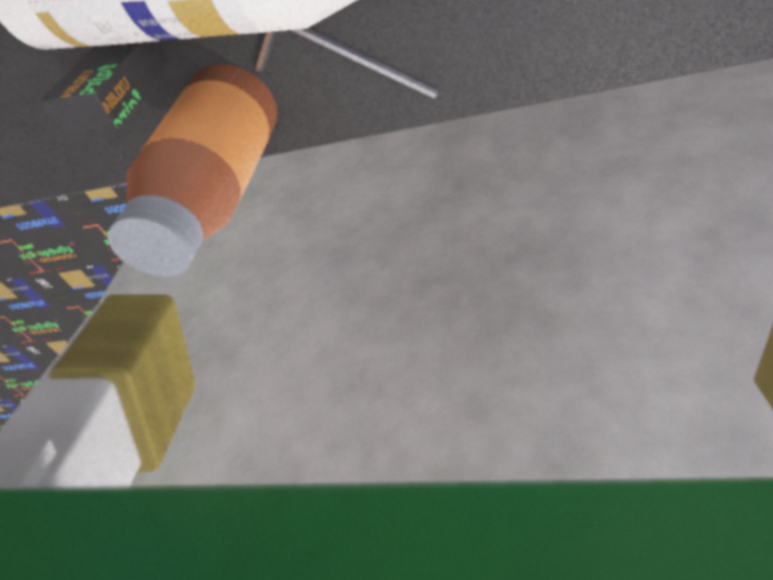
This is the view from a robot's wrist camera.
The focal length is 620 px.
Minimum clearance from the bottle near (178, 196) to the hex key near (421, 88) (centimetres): 0.6
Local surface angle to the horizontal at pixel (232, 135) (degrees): 90
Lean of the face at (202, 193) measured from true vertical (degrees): 23
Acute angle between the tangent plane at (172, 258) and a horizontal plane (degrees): 0
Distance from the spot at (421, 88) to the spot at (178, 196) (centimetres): 11.6
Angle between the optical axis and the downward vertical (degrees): 49
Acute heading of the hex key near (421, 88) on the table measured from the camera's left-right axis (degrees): 23
